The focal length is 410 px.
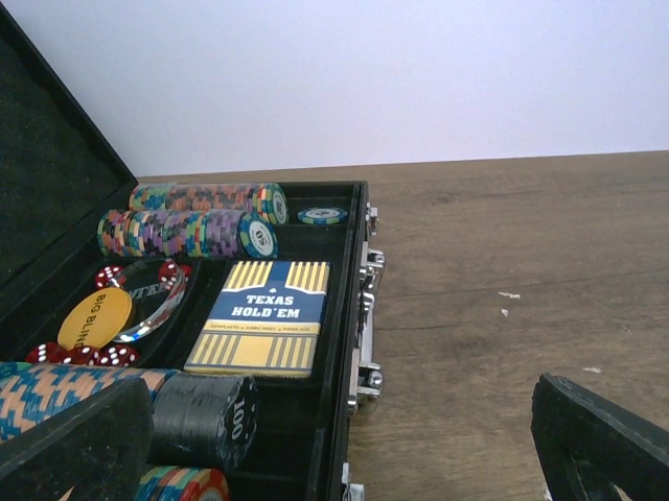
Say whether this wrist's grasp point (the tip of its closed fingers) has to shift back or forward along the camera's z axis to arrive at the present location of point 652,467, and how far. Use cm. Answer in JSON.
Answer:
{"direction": "back", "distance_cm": 3.5}

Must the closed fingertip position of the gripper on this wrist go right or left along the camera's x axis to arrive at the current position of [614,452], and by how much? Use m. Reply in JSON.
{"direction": "right", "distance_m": 0.045}

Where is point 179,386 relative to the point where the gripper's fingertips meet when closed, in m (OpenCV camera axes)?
(-0.068, 0.022, 0.078)

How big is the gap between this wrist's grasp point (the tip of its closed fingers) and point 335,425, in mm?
79

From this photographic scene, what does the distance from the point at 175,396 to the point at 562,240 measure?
32.2 centimetres

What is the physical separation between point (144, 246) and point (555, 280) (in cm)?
30.1

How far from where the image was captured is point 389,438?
0.205m

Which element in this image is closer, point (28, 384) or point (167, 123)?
point (28, 384)

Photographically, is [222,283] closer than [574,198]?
Yes

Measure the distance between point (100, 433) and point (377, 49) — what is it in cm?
41.4

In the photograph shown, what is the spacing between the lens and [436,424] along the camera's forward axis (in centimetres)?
21.1

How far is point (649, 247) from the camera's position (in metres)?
0.335

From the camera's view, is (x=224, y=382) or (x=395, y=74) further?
(x=395, y=74)

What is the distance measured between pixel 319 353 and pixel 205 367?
0.057 m

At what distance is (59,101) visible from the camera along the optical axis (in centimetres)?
32.1

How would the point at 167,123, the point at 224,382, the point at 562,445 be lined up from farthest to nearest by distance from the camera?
the point at 167,123
the point at 224,382
the point at 562,445

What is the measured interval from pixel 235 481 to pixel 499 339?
17.6cm

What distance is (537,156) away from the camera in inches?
19.41

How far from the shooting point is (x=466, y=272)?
31.3 centimetres

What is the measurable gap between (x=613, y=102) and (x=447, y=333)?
15.11 inches

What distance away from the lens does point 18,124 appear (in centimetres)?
28.7

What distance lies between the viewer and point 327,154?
47.0cm

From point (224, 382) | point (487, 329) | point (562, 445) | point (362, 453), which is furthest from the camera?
point (487, 329)

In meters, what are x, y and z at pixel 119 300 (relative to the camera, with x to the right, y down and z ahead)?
(-0.138, 0.029, 0.257)

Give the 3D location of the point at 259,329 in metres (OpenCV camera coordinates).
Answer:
(-0.043, 0.041, 0.224)

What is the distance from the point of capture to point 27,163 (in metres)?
0.286

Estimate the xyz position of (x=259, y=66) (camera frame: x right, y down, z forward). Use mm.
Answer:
(-79, -187, 406)
